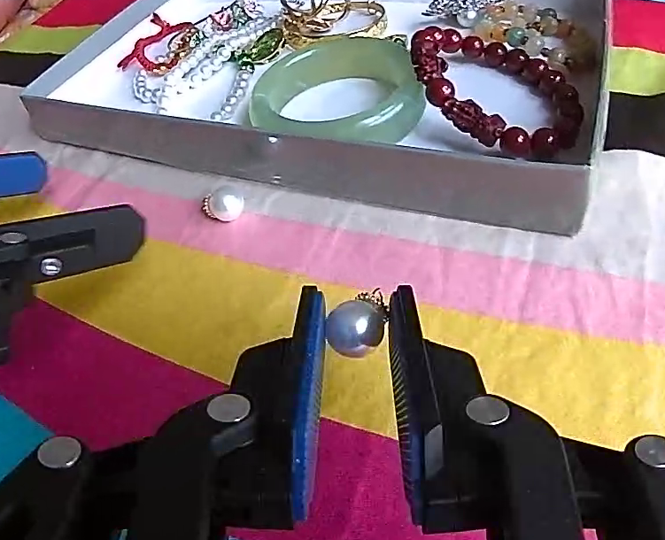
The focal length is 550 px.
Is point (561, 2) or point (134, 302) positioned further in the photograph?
point (561, 2)

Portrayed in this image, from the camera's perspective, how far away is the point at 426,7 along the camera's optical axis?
289 millimetres

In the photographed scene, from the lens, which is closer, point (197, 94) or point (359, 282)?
point (359, 282)

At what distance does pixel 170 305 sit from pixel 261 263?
0.121 feet

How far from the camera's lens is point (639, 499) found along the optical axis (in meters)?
0.061

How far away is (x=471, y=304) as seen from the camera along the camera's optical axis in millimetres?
168

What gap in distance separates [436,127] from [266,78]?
8.2 cm

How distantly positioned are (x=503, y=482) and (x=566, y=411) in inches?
3.36

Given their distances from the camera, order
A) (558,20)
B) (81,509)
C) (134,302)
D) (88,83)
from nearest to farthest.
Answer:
1. (81,509)
2. (134,302)
3. (558,20)
4. (88,83)

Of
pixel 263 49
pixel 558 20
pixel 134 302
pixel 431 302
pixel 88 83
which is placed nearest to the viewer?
pixel 431 302

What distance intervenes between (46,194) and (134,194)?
2.31 inches

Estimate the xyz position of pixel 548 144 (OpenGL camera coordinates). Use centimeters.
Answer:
(8.0, 4.5, -18.7)

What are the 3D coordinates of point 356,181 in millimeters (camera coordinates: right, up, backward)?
(9, 32, -194)

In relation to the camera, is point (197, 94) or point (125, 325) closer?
point (125, 325)

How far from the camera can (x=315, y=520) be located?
0.136m

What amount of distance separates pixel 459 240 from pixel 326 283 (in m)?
0.048

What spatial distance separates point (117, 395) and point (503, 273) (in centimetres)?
13.4

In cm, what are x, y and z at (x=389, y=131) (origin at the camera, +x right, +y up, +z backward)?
(2.2, 5.4, -20.7)

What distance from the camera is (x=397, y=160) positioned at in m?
0.176

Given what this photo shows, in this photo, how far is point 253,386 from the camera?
0.091 meters

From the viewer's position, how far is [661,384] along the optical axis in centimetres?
13.5

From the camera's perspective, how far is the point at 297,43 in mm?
276

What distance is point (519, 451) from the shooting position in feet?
0.230
